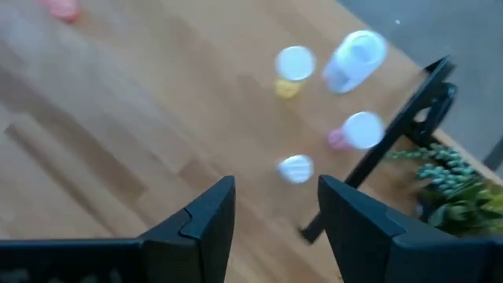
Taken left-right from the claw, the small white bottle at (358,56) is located sixty-five millimetres right.
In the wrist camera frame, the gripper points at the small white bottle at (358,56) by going up.
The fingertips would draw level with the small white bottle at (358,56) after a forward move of one hundred three millimetres.
